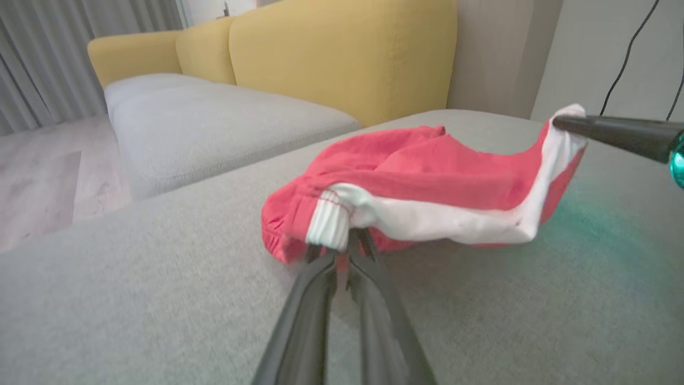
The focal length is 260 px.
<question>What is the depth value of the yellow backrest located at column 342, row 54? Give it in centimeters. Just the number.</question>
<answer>75.5</answer>
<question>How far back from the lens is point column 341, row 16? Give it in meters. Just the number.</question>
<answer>0.717</answer>
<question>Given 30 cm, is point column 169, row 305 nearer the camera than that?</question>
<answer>yep</answer>
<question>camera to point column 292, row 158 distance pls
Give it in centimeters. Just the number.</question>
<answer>38.7</answer>
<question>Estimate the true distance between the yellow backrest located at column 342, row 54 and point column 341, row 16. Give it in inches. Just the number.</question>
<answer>3.8</answer>
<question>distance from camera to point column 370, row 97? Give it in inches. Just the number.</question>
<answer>29.1</answer>
